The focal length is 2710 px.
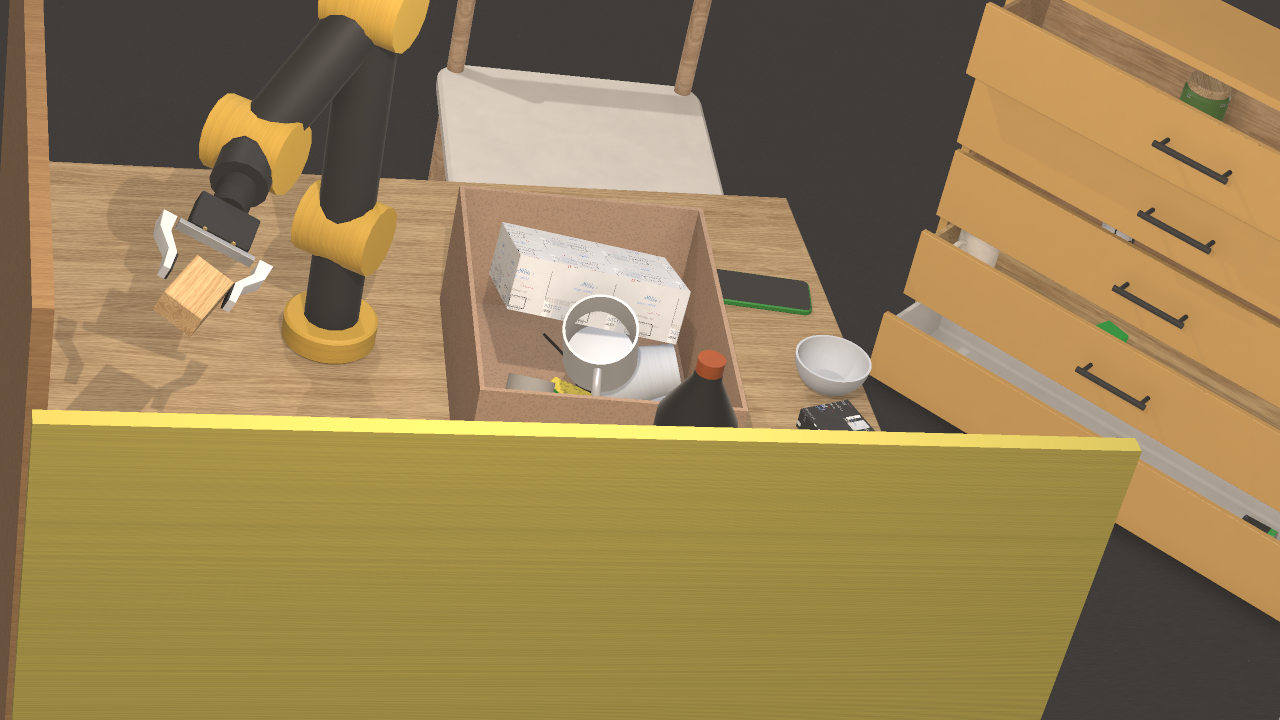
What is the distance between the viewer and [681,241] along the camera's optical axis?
3.326m

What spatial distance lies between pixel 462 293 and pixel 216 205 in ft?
1.206

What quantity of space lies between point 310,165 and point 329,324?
1.794m

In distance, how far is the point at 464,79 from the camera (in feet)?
14.387

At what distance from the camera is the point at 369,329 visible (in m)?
3.210

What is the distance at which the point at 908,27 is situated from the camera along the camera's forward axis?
5.796m

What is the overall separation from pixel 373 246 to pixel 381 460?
71.2 cm

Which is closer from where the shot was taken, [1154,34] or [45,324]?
[45,324]

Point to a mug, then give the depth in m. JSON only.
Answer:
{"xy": [598, 347], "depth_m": 3.120}

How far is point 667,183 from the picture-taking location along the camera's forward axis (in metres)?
4.247

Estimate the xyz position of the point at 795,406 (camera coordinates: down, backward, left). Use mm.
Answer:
(57, -3304, -190)

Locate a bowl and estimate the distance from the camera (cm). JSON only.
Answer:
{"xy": [831, 364], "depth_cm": 337.3}

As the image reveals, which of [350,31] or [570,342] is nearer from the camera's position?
[350,31]

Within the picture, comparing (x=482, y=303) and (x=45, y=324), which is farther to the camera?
(x=482, y=303)

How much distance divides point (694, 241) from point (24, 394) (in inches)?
40.49

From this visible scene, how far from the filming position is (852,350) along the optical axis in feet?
11.037

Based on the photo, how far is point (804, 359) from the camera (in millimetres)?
3357

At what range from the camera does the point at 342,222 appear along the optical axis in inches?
122.17

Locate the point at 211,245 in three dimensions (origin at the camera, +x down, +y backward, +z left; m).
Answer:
(-0.121, -2.863, 0.454)
